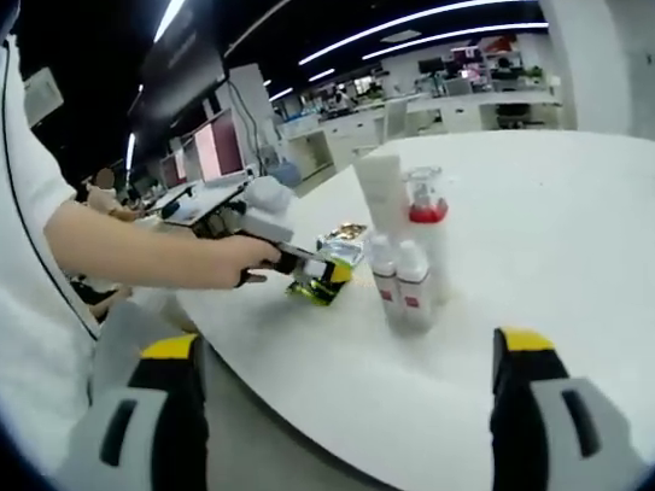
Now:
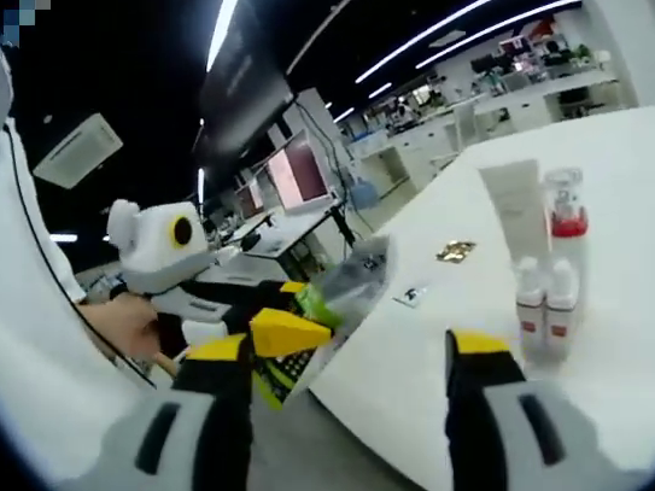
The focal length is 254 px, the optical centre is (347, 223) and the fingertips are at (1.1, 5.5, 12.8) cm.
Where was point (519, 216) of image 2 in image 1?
[383, 202]
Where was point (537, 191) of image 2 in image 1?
[398, 182]
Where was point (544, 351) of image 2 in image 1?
[403, 320]
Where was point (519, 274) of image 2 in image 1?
[372, 247]
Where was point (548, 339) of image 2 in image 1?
[406, 309]
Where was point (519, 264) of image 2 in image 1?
[372, 239]
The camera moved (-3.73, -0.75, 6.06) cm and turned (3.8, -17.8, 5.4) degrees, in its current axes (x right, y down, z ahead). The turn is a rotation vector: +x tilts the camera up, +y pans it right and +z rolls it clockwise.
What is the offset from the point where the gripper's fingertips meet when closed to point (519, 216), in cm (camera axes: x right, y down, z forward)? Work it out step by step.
In image 1: (383, 202)
Lens distortion: too large to triangulate
Depth: about 19.3 cm
Right of the camera: about 15.7 cm
Down from the camera: about -0.6 cm
From the fingertips = (right, down, depth) - fingertips = (15.7, -0.6, 19.3) - (1.1, 5.5, 12.8) = (14.6, -6.1, 6.5) cm
Between the fingers? no
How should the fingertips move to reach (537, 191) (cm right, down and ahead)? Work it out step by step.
In image 1: (398, 182)
Lens distortion: too large to triangulate
Depth: about 17.2 cm
Right of the camera: about 16.4 cm
Down from the camera: about -2.7 cm
From the fingertips = (right, down, depth) - fingertips = (16.4, -2.7, 17.2) - (1.1, 5.5, 12.8) = (15.3, -8.2, 4.4) cm
Between the fingers? no
